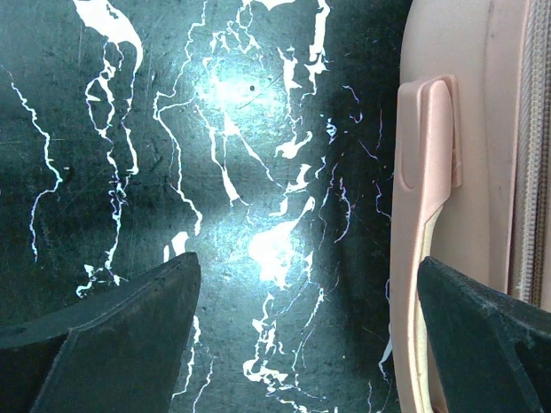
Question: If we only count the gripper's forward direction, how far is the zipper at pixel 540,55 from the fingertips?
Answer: Around 23mm to go.

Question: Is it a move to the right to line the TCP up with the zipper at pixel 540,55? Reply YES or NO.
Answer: YES.

